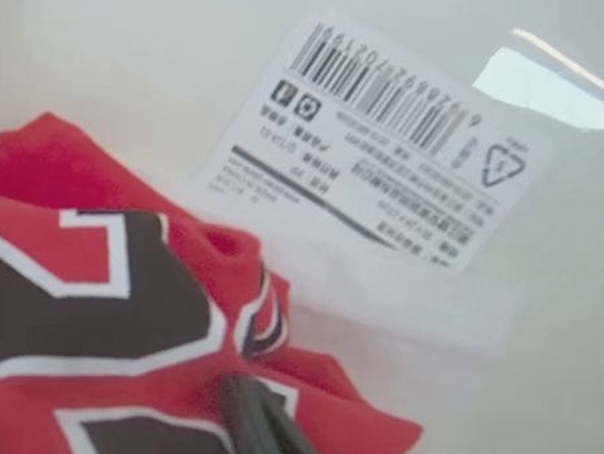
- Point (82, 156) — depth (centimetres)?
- 15.2 centimetres
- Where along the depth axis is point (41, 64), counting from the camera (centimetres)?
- 15.7 centimetres
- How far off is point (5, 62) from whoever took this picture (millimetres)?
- 156 millimetres
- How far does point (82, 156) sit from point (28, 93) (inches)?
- 0.9 inches
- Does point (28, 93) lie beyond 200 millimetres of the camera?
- No
